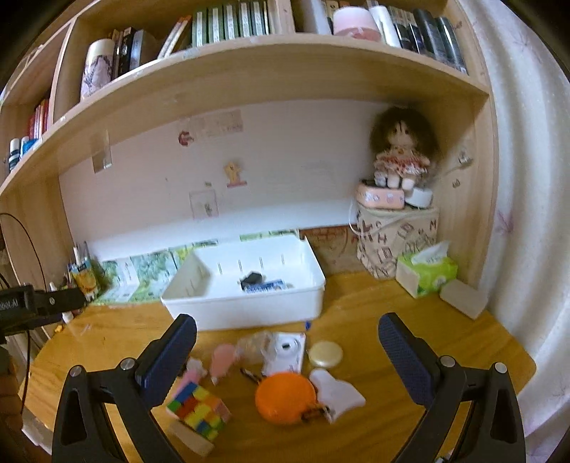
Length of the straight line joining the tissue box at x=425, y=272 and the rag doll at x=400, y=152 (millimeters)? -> I get 278 millimeters.
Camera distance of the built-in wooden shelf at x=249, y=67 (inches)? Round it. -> 9 inches or so.
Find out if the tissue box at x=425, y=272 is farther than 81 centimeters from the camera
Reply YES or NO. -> NO
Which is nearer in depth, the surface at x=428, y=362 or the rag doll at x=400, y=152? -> The surface at x=428, y=362 is in front.
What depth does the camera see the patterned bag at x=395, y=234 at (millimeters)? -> Roughly 453 millimeters.
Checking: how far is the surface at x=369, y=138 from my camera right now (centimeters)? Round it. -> Depth: 50 centimeters.
